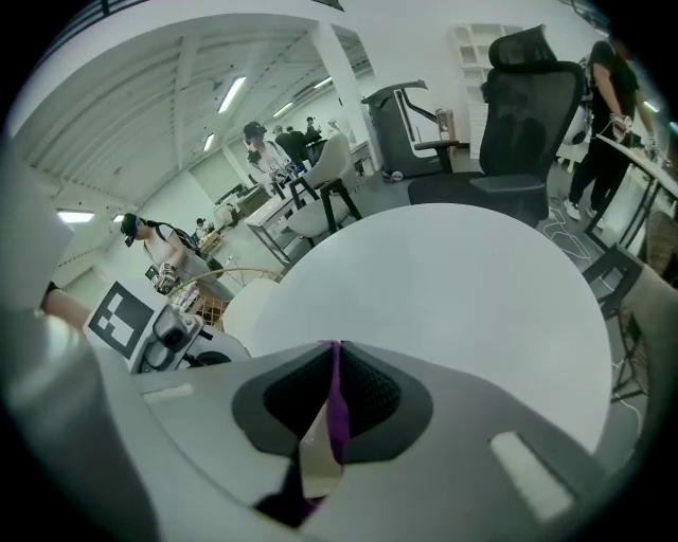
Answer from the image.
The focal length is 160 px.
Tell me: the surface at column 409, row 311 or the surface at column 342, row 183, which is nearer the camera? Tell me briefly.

the surface at column 409, row 311

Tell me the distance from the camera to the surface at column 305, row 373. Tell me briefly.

Depth: 7.1 cm.

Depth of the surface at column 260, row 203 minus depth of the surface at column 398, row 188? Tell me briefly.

It's 114.5 cm deeper.

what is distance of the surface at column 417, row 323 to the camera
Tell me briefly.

Depth: 16.3 cm.

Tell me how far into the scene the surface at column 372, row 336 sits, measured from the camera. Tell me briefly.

It's 17.8 cm away.

